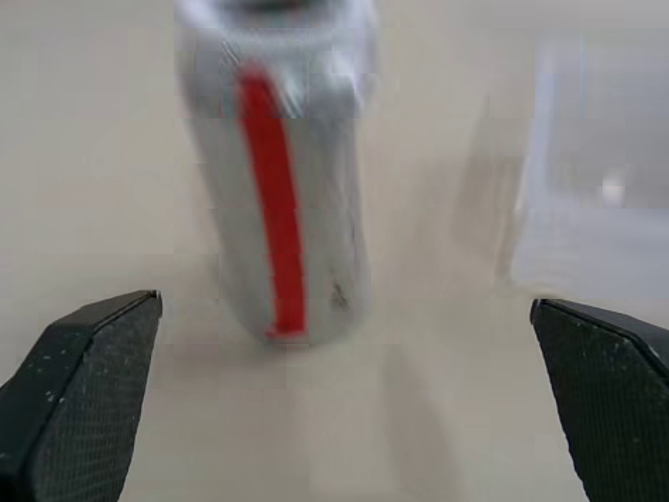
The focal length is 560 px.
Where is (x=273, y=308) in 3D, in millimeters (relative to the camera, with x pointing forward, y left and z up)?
(188, 21, -20)

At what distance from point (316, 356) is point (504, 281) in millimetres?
86

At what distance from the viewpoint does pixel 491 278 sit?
0.238 m

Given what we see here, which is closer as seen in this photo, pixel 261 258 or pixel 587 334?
pixel 587 334

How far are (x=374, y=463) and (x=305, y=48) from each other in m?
0.129

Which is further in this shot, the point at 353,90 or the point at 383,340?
the point at 383,340

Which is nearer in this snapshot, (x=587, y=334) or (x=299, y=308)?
(x=587, y=334)

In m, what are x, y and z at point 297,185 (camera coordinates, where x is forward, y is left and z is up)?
(0.154, 0.010, 0.018)

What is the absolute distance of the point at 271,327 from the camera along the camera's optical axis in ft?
0.639

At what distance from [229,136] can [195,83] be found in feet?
0.051

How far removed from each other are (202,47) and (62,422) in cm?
10.1

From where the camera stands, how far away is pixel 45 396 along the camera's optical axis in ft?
0.203

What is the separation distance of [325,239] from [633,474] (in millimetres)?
114

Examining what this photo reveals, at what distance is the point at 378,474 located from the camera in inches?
6.99

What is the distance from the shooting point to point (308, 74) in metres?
0.134

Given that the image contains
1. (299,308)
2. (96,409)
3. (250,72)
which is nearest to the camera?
(96,409)

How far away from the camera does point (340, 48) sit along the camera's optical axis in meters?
0.135

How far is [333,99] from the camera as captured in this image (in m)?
0.138

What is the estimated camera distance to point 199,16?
137 mm

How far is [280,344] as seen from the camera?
0.216 m

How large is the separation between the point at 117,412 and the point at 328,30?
0.328 ft

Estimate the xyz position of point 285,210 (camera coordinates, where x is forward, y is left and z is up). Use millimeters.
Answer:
(160, 14, 11)

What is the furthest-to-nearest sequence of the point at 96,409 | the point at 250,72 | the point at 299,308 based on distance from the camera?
the point at 299,308, the point at 250,72, the point at 96,409
